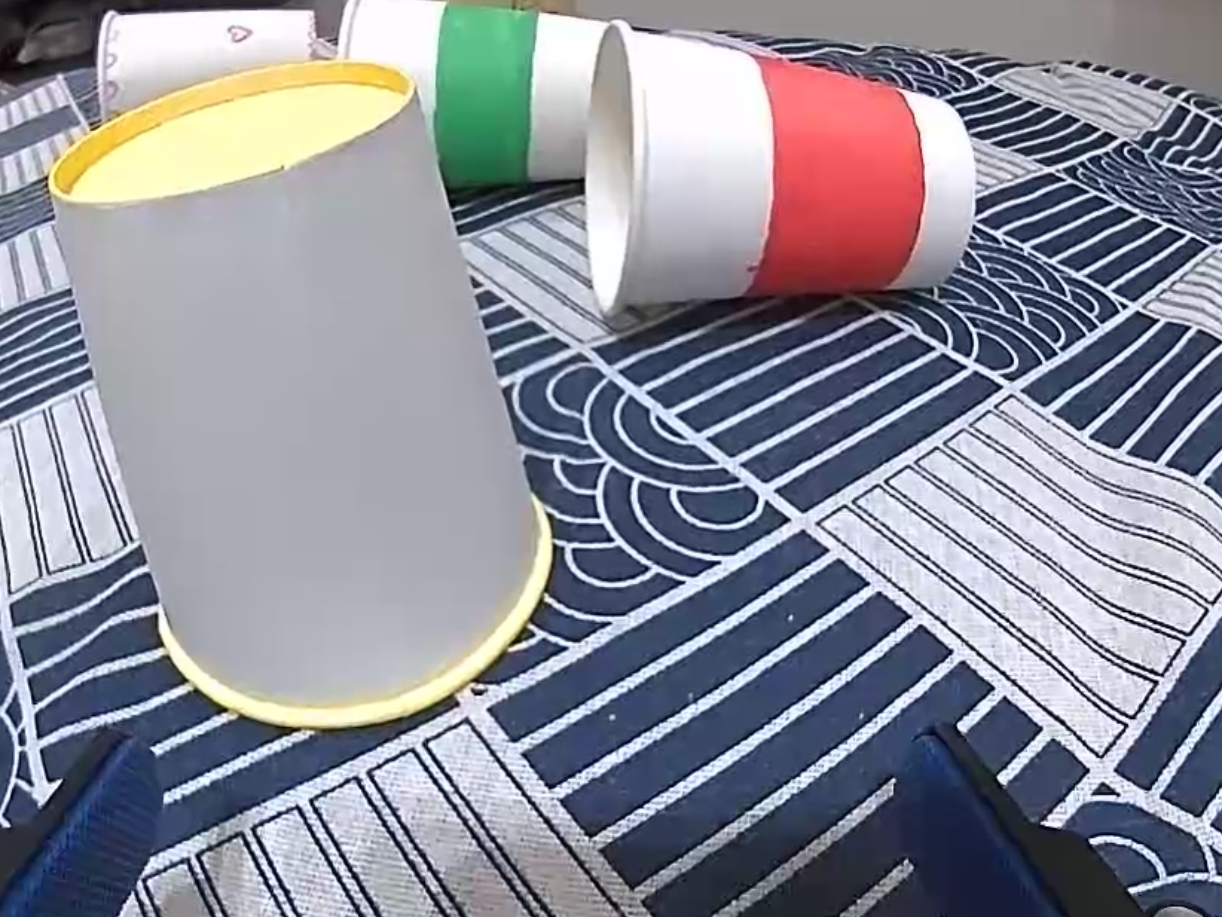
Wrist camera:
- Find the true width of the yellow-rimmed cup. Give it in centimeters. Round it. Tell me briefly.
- The yellow-rimmed cup: about 6 cm.
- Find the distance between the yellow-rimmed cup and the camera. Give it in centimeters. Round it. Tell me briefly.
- Around 13 cm.
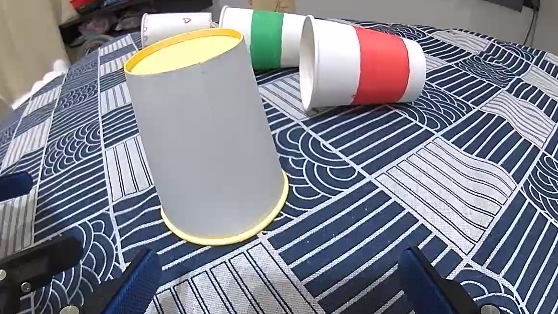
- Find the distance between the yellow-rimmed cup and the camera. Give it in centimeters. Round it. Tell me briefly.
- Around 13 cm.
